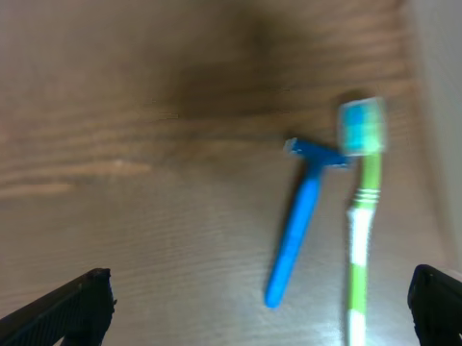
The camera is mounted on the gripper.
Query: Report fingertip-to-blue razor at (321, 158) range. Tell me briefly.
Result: About 5.2 inches.
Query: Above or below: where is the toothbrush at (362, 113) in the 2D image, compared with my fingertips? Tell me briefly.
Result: In the 2D image, the toothbrush at (362, 113) is above the fingertips.
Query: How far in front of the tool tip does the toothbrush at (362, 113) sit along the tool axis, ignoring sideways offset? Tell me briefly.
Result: The toothbrush at (362, 113): 5.0 inches.
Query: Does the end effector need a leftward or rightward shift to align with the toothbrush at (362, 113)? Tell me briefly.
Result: Right, no doubt.
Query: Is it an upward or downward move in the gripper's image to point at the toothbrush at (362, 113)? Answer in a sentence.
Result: Go up.
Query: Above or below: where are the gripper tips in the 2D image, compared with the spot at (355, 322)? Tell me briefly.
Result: The gripper tips appear above the spot at (355, 322) in the 2D image.
